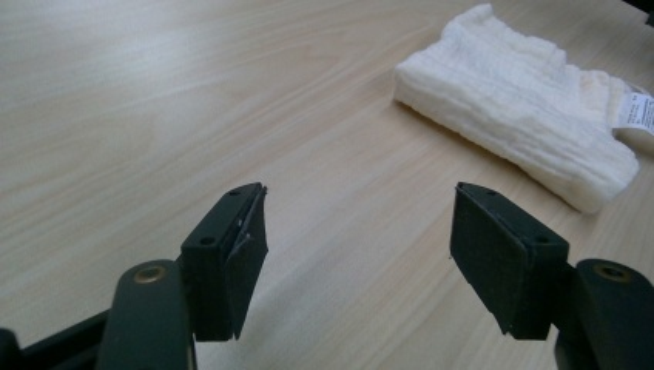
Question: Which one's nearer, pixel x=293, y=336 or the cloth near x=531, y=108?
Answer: The nearer one is pixel x=293, y=336.

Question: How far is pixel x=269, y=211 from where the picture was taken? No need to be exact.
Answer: 17 cm from the camera.

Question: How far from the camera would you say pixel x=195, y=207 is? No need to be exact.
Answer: Depth: 16 cm.

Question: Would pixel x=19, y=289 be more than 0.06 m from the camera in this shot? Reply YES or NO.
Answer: YES.

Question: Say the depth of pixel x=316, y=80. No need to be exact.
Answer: 23 cm from the camera.

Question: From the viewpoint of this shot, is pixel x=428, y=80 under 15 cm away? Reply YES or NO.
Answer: NO.

